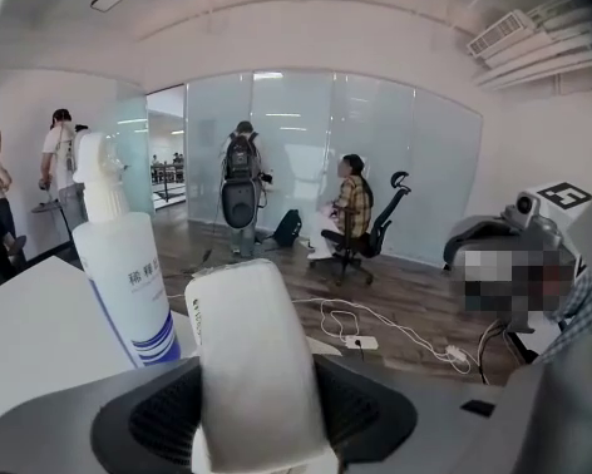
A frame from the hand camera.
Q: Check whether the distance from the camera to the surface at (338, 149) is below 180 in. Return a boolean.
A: True
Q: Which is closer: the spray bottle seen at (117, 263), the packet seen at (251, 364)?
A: The packet
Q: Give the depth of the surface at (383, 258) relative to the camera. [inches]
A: 101.6 in
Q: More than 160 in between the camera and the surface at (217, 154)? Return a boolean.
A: False
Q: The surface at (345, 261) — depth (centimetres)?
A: 202.3 cm
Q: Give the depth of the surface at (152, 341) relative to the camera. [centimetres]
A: 12.3 cm
